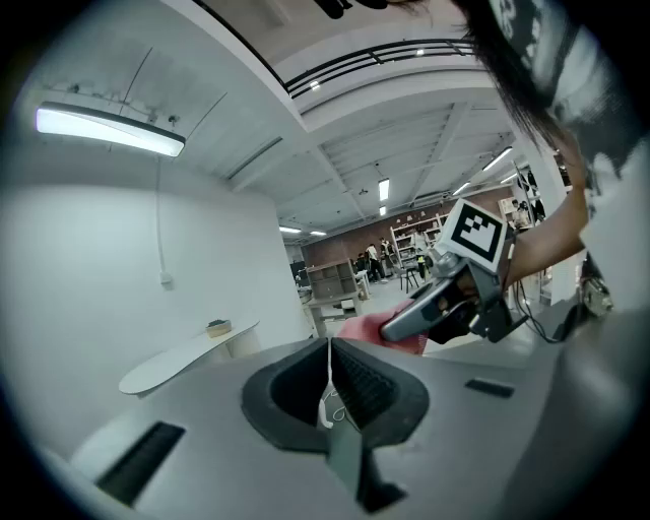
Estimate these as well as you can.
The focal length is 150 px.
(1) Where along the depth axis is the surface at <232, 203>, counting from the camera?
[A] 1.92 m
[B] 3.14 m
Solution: A
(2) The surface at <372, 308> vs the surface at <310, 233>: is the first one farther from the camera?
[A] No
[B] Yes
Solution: A
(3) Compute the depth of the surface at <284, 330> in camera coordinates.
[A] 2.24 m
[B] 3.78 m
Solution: A
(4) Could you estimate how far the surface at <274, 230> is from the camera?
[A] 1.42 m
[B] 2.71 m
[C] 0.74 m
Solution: B
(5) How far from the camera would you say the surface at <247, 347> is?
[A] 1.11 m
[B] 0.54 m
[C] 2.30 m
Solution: A
